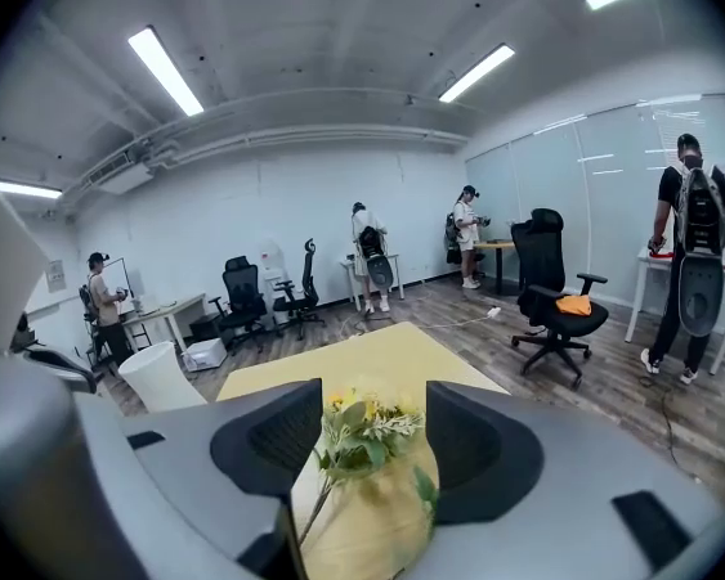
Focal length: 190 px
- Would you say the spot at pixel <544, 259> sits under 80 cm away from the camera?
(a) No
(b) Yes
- a
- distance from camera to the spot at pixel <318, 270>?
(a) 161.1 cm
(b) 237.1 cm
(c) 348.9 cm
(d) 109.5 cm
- c
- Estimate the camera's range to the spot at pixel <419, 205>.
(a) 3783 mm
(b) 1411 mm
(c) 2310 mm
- a
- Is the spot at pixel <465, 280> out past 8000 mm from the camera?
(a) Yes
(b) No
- b
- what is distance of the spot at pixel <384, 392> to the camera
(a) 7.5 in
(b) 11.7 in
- b
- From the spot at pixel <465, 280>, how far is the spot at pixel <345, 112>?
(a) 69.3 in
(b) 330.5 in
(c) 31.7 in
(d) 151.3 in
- d
